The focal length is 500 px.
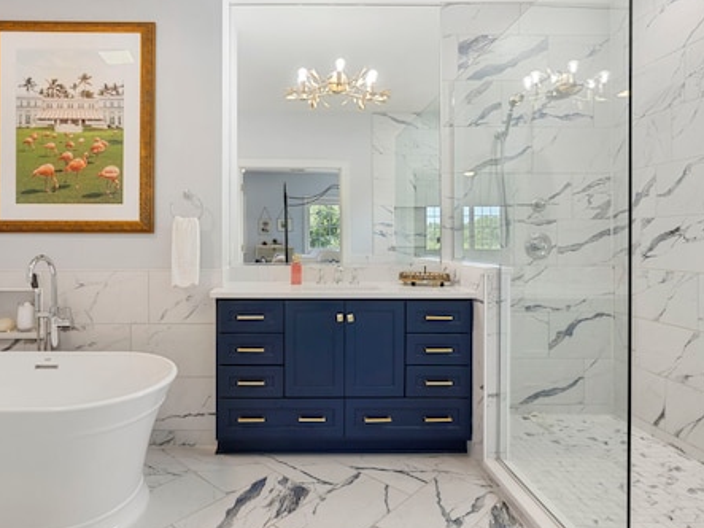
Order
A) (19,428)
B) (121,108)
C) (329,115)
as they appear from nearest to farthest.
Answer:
(19,428)
(121,108)
(329,115)

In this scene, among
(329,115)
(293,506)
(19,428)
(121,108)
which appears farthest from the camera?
(329,115)

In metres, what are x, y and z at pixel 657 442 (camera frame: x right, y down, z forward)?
(1.60, 0.95, 2.92)

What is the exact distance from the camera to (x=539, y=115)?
2.24 meters

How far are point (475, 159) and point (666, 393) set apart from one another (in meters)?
1.59

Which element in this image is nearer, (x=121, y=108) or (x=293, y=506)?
(x=293, y=506)

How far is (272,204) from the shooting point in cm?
312

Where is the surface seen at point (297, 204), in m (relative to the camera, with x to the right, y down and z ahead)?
(-0.35, -0.38, 3.15)

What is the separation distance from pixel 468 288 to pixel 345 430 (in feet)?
3.33

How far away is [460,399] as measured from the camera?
2.79m

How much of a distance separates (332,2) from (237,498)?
277cm

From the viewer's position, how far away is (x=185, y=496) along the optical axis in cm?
219

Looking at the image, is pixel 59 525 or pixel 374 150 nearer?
pixel 59 525

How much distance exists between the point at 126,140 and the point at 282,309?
50.4 inches

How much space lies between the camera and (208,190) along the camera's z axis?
8.92 ft

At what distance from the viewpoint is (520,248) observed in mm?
2409

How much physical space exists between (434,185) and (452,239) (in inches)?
14.0

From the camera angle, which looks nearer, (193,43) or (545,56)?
(545,56)

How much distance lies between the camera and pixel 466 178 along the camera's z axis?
305 centimetres

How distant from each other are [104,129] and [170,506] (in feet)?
6.44

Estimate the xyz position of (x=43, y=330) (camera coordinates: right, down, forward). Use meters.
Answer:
(-1.63, 0.35, 2.47)

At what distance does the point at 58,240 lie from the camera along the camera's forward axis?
2607 mm

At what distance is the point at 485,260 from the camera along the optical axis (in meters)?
2.78
